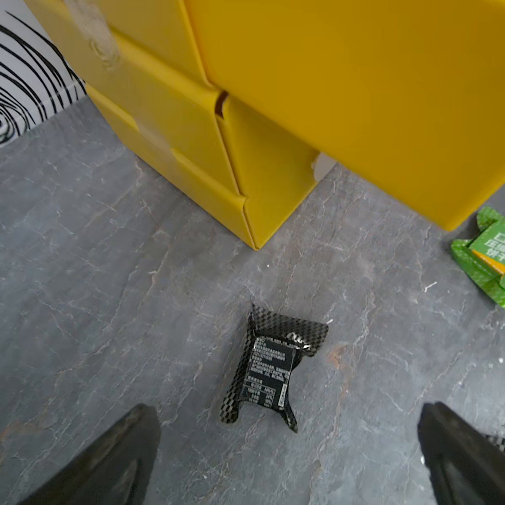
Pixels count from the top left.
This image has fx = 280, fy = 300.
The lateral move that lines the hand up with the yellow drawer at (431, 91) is 3.4 centimetres right.
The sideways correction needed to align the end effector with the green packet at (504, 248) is 17.9 centimetres right.
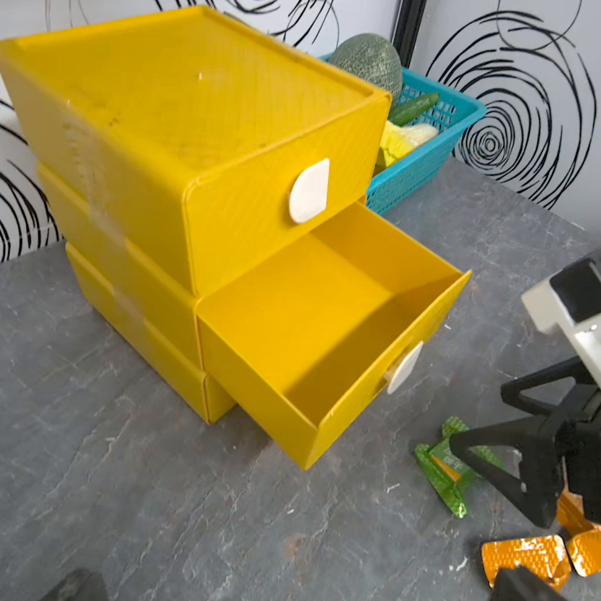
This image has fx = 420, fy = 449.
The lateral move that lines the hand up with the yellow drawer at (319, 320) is 2.0 centimetres right.
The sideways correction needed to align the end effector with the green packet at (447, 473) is 12.8 centimetres right.
